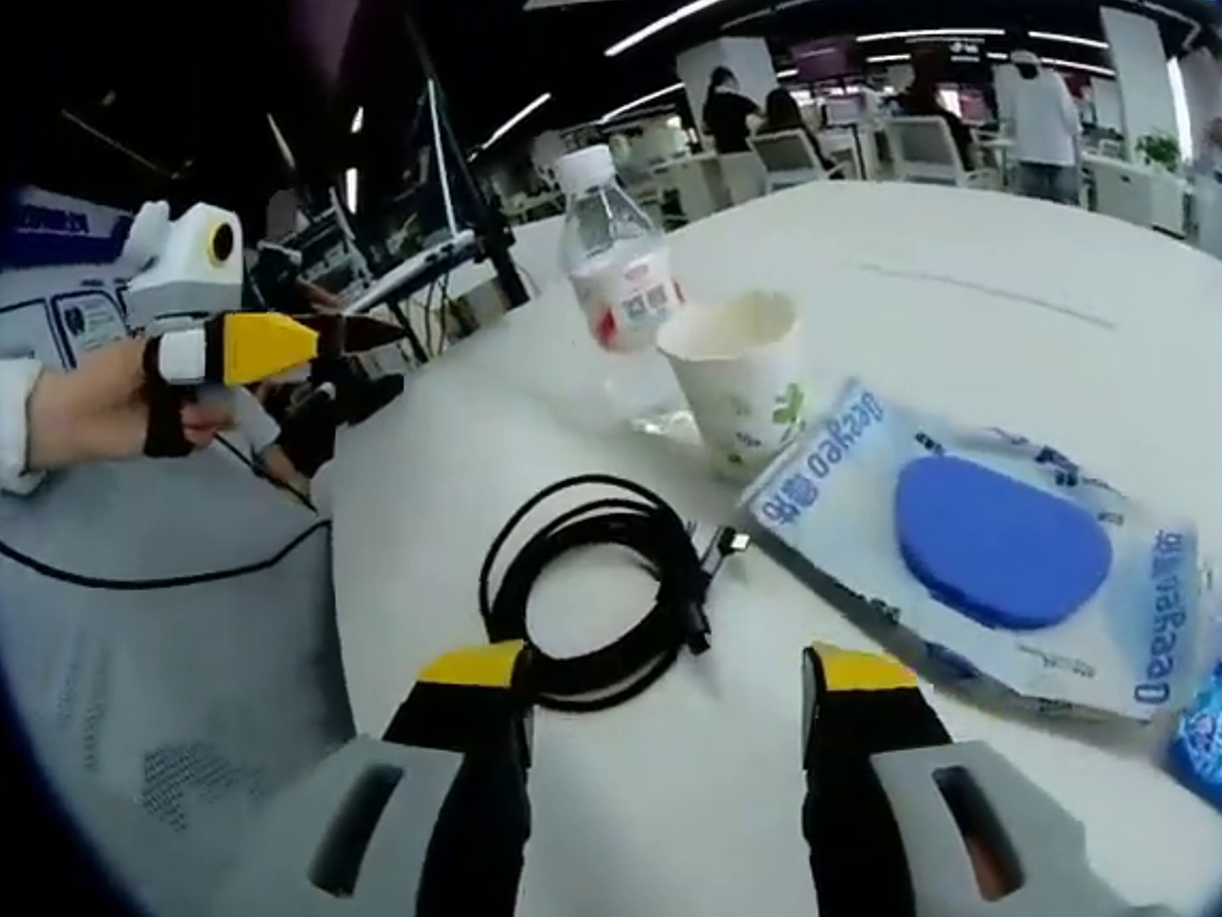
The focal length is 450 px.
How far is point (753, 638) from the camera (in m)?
0.16
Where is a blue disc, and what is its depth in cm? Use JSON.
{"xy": [1000, 550], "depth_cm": 13.9}
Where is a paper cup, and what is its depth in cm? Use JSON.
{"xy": [735, 328], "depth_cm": 21.8}
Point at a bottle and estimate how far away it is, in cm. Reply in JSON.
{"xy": [616, 268], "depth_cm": 21.9}
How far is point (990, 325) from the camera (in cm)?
27.6
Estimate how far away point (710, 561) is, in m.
0.18
